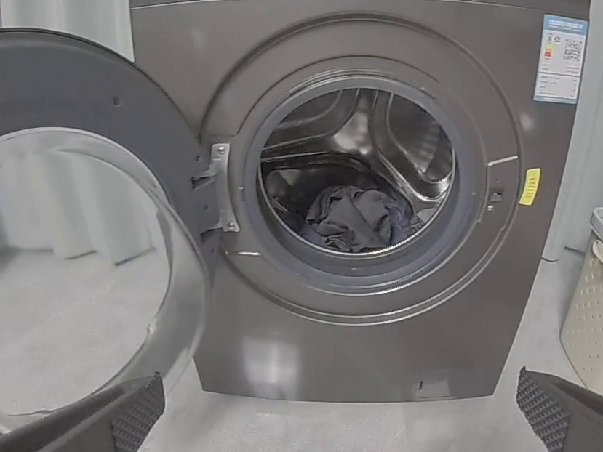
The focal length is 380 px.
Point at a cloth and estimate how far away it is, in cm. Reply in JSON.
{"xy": [350, 219], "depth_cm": 63.9}
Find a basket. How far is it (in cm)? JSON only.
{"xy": [597, 336], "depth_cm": 65.5}
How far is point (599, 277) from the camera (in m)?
0.661
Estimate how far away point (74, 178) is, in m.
1.025
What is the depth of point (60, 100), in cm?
28.0
